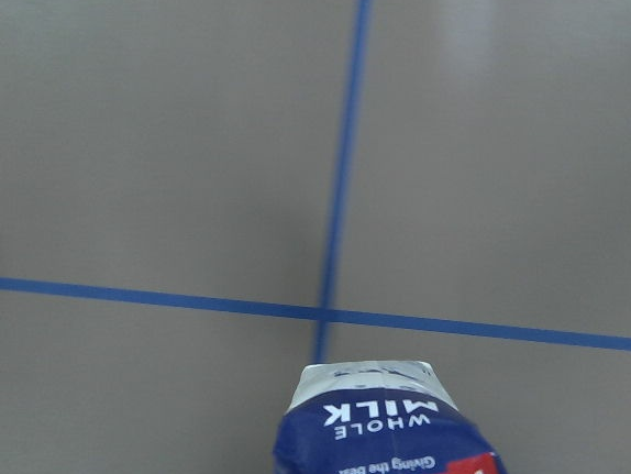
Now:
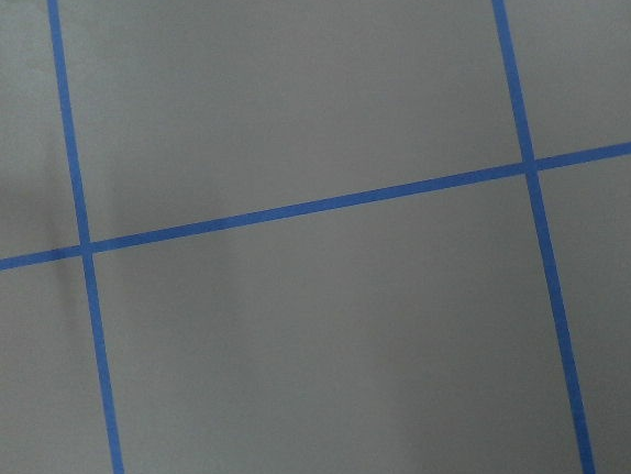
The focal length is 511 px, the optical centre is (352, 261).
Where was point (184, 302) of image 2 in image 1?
out of view
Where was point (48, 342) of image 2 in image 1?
out of view
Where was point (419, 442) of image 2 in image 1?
out of view
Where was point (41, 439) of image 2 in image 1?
out of view
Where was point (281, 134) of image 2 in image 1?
out of view
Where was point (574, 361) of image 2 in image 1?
out of view
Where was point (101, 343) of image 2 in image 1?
out of view
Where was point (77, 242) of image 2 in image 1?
out of view
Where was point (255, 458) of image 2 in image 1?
out of view
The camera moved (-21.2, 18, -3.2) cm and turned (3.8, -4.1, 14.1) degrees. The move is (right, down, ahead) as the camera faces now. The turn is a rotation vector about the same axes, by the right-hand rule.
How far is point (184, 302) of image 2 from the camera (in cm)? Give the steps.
Same point in image 1: out of view, so can't triangulate
Depth by eye ≈ 45.7 cm
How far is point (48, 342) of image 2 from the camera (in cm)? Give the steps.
Same point in image 1: out of view, so can't triangulate
Depth by eye ≈ 46.8 cm
